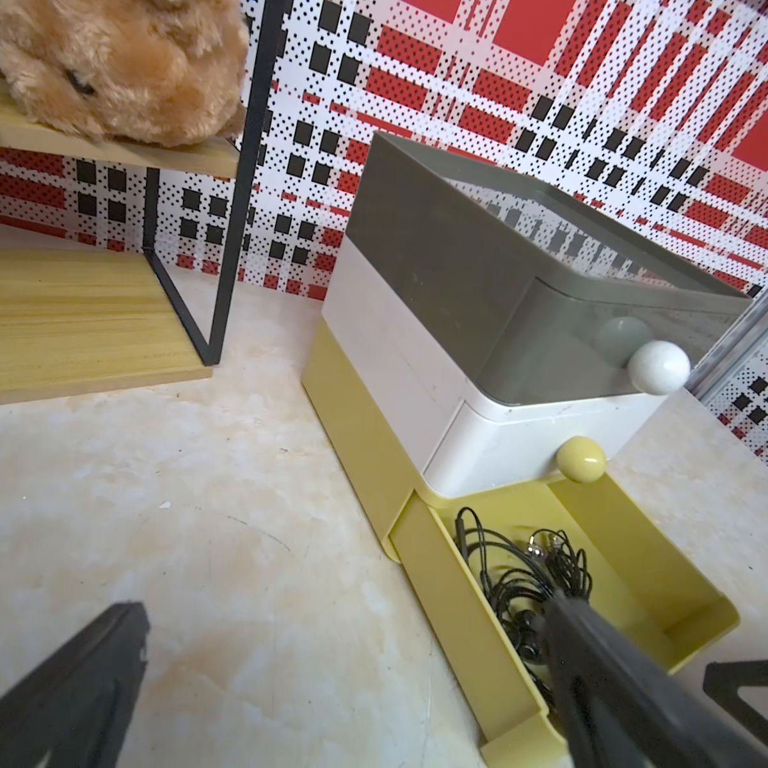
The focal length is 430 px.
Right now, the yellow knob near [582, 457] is 9.2 inches from the gripper tips.
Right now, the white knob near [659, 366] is 9.0 inches from the gripper tips.
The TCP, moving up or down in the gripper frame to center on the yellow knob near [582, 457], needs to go 3.0 inches down.
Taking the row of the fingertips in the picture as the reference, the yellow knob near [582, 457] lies above it.
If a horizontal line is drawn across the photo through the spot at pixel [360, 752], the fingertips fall above it.
